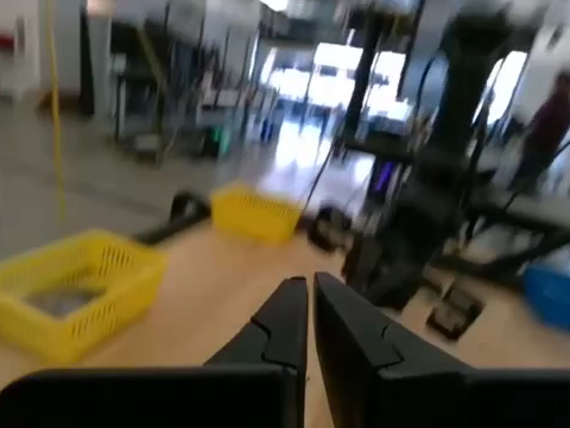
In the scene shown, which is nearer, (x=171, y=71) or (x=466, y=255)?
(x=466, y=255)

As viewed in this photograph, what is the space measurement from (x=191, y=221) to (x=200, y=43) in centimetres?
383.8

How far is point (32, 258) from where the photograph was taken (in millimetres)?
384

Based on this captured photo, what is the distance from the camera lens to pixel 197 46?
3.996 meters

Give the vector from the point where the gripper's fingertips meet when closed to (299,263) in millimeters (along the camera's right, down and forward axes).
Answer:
(16, 57, 495)

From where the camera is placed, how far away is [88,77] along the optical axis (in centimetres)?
436.1

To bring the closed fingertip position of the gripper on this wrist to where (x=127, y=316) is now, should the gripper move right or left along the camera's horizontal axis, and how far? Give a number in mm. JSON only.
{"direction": "left", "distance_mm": 171}

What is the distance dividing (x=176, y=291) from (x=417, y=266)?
0.281 metres

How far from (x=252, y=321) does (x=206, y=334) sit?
35.4cm

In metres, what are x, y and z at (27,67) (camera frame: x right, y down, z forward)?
(-2.655, -1.514, 3.860)

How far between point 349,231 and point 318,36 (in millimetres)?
3825

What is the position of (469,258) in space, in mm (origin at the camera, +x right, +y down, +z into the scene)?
(327, 79, 690)

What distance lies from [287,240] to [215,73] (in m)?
3.799

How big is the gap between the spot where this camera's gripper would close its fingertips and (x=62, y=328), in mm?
280

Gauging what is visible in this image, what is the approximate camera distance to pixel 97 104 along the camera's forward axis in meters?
4.406

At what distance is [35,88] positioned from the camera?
12.954ft

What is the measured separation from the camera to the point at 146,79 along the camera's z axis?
161.84 inches

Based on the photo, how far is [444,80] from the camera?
1.550 feet

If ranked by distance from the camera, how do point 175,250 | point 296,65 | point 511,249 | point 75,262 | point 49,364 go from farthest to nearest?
point 296,65, point 511,249, point 175,250, point 75,262, point 49,364

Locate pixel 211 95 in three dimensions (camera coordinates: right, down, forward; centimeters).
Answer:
(-79.3, -127.5, 414.5)

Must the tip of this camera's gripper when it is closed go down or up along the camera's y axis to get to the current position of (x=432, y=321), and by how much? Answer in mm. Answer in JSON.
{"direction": "down", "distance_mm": 89}

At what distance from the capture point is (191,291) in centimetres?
47.5

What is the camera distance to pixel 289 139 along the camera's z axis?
410.9cm

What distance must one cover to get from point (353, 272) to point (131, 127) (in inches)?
178.24

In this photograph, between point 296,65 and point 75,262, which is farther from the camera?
point 296,65

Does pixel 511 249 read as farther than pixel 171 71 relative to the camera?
No

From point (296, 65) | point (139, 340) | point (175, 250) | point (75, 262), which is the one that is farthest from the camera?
point (296, 65)
